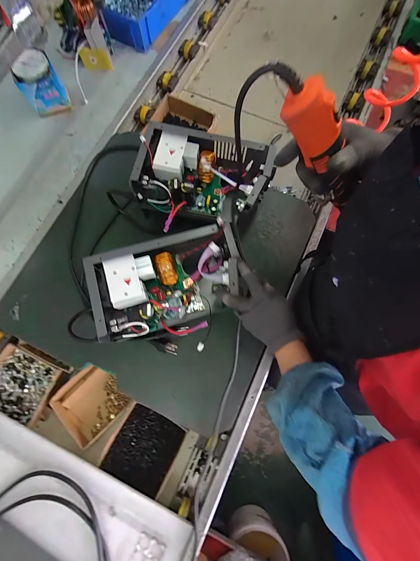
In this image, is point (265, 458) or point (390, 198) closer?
point (390, 198)

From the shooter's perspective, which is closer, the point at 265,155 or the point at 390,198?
the point at 390,198

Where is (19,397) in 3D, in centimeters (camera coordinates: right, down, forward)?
(-44.6, 27.4, 58.3)

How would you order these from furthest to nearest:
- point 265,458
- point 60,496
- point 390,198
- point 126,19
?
1. point 265,458
2. point 126,19
3. point 60,496
4. point 390,198

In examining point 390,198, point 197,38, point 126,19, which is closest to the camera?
point 390,198

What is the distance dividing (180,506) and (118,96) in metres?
1.037

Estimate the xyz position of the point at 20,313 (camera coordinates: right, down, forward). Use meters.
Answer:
(-0.435, 0.075, 0.569)

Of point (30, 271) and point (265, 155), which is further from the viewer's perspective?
point (30, 271)

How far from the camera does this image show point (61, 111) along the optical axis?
0.673m

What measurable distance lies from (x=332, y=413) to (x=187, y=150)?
49.8 centimetres

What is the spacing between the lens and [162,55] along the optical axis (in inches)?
28.27

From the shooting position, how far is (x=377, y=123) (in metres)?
0.705

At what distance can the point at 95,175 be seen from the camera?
0.644 meters

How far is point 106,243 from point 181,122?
470mm

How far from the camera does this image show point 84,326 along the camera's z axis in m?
0.580

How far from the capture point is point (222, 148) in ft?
1.685

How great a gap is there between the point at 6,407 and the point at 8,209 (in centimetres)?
46.7

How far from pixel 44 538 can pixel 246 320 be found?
566 mm

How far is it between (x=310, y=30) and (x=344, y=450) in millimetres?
1259

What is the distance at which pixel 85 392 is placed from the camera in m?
0.603

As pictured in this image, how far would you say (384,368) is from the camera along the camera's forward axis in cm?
19.6

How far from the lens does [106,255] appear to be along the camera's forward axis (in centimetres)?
41.6

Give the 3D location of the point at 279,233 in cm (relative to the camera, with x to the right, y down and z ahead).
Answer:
(17.4, -11.7, 62.3)
